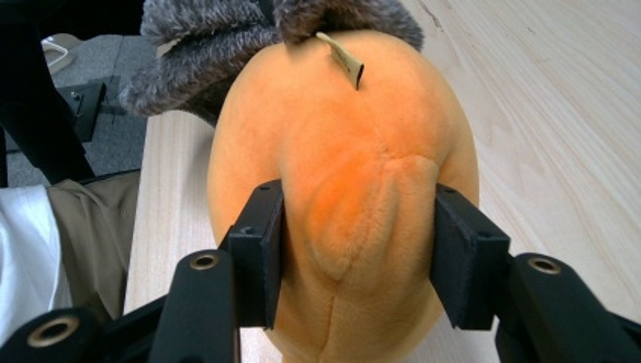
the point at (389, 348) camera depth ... 91mm
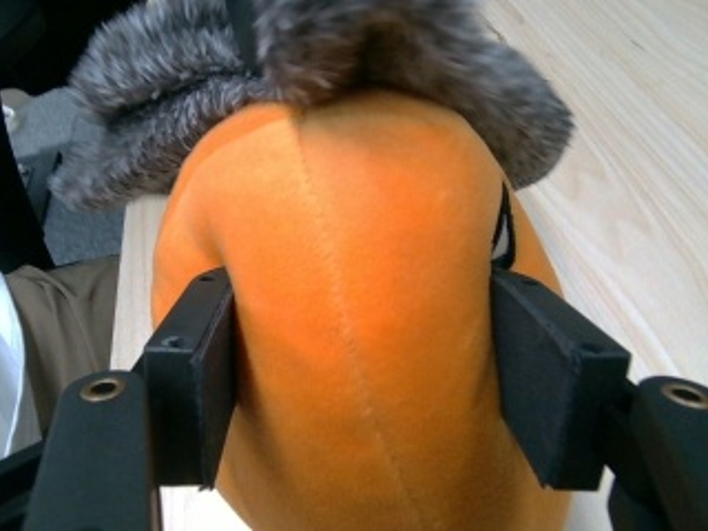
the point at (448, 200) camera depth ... 79mm
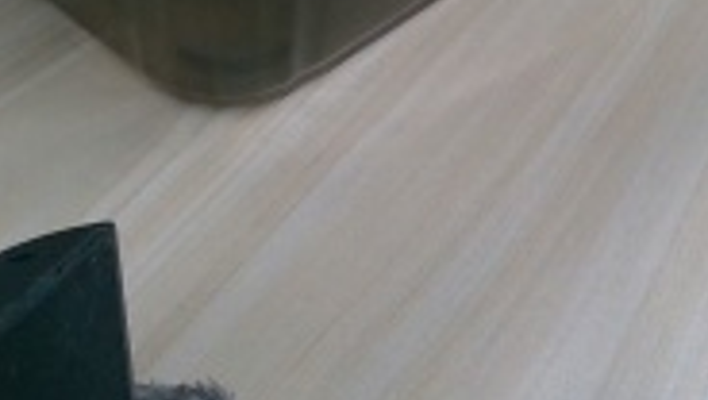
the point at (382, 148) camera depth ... 218mm
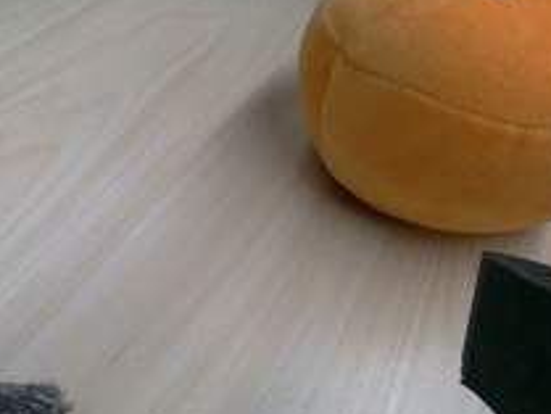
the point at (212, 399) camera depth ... 171mm
